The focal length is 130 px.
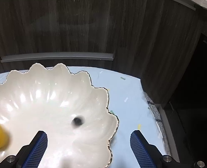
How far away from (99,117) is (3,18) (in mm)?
564

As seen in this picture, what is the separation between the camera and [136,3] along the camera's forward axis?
1.376 ft

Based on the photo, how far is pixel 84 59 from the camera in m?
0.569

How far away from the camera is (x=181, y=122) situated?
60.4cm

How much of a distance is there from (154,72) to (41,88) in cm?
56.6

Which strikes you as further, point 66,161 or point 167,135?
point 167,135

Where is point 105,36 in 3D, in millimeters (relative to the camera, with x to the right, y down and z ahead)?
(14, -195, 516)

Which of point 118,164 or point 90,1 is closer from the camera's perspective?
point 118,164

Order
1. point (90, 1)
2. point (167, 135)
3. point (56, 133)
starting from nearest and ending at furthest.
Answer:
point (56, 133) → point (90, 1) → point (167, 135)

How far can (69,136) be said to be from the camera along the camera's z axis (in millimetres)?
218

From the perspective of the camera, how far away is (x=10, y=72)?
242 mm

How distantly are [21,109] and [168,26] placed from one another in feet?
2.003

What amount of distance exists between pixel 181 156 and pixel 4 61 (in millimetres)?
1071

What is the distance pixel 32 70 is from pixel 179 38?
23.91 inches

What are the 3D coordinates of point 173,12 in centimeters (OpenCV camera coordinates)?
(30.0, -30.8, 43.6)

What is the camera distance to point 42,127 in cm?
22.4

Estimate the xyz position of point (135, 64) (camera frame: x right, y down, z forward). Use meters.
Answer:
(0.155, -0.094, 0.617)

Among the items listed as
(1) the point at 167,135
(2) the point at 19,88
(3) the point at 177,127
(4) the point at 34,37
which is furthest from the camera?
(1) the point at 167,135

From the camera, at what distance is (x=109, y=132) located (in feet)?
0.599

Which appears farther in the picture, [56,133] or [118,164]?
[56,133]

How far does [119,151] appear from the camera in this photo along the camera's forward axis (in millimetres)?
209

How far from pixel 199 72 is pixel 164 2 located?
340mm

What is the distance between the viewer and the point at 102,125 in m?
0.205
